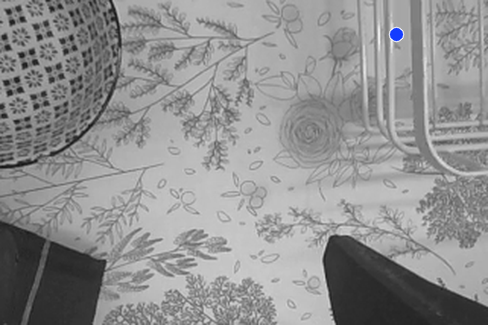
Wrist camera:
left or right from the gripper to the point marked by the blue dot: right
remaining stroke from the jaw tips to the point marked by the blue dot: 0.22 m
